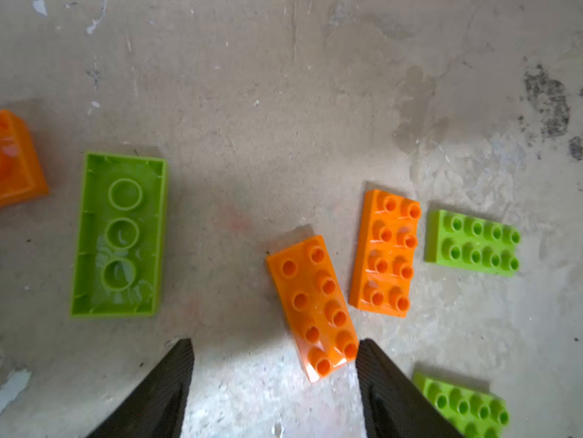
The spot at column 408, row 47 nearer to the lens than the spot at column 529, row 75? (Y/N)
Y
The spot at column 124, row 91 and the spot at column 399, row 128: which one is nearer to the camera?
The spot at column 124, row 91, I think.
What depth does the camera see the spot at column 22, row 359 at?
It's roughly 9.8 cm from the lens.
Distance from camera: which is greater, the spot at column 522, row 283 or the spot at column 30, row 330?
That would be the spot at column 522, row 283.
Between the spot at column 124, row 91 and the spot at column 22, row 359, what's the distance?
About 12.0 cm apart.
